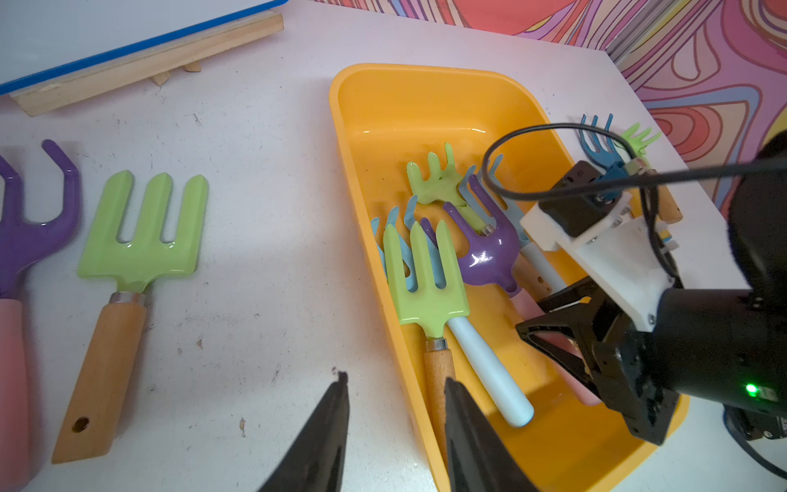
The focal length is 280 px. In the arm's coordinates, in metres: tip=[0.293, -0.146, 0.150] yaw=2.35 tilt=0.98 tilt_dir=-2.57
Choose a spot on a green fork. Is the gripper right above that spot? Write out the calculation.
Green fork: at (135, 262)
Spot straight below the gripper: (342, 395)
Offset right in the picture ≈ -0.160 m
Offset up in the picture ≈ 0.082 m
Picture right, in the arm's axes = (cos(yaw), sin(yaw)) = (cos(2.35), sin(2.35)) = (-0.703, 0.711)
Picture up, in the arm's axes = (-sin(yaw), cos(yaw)) = (-0.711, -0.703)
Move = offset right · picture right + offset up · picture up = -0.160 · (-0.703, 0.711) + 0.082 · (-0.711, -0.703) = (0.054, -0.171) m
Goal = tip + move = (0.293, -0.146) + (0.054, -0.171) = (0.347, -0.317) m
Length of the move = √(0.054² + (-0.171)²) = 0.179 m
Lined up (within 0.02 m)? 0.179 ≥ 0.02, so no
